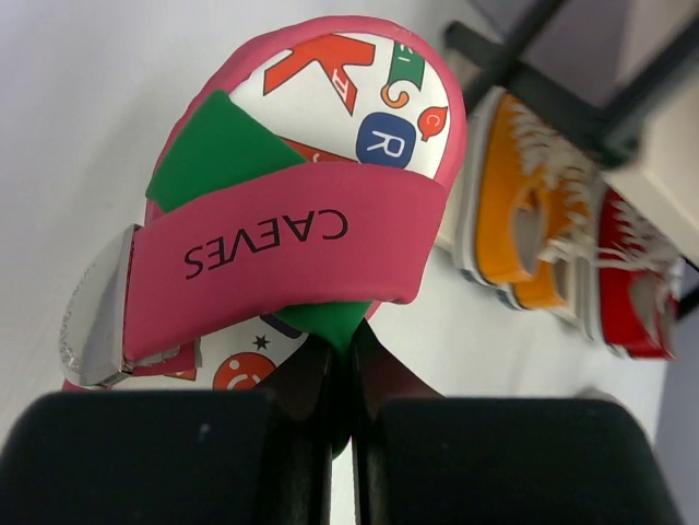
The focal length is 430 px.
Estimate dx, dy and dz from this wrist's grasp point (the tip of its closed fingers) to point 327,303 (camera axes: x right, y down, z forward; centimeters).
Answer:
(-0.3, -0.8, -3.9)

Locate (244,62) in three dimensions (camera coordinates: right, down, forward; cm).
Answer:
(-3.3, -6.3, 13.3)

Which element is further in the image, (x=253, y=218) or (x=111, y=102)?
(x=111, y=102)

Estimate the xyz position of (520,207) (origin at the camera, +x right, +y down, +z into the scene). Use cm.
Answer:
(16.7, -5.7, 42.0)

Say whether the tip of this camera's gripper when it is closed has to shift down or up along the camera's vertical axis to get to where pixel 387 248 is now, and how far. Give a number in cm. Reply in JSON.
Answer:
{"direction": "up", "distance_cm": 2.2}

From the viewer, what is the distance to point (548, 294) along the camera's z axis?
41.9 centimetres

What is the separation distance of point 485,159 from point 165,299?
0.39 m

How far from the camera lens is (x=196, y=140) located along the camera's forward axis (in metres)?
0.13

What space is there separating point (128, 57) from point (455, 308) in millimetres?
381

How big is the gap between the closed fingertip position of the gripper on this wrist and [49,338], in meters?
0.23

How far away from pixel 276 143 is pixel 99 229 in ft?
0.75

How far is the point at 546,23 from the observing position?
33.2 centimetres

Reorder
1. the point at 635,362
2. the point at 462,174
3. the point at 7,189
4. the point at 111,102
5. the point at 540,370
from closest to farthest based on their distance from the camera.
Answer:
the point at 7,189, the point at 111,102, the point at 462,174, the point at 540,370, the point at 635,362

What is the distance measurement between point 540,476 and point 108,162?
0.34 meters

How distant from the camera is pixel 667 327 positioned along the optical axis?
1.777 feet

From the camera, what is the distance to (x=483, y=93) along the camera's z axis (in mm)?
360

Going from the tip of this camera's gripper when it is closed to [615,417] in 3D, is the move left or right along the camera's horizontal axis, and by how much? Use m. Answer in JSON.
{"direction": "right", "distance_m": 0.024}

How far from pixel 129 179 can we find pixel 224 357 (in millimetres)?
232

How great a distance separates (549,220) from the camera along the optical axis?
425mm

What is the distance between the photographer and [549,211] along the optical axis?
1.393 feet

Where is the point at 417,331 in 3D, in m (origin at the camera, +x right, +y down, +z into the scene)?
(0.069, 0.069, 0.444)

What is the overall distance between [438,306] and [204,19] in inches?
13.49

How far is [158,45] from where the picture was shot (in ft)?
1.05

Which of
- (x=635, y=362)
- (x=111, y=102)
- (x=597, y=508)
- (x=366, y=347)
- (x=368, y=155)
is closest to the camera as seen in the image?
(x=597, y=508)

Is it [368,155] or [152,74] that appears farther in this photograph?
[152,74]

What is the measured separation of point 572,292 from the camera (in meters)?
0.56

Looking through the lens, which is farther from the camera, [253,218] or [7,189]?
[7,189]
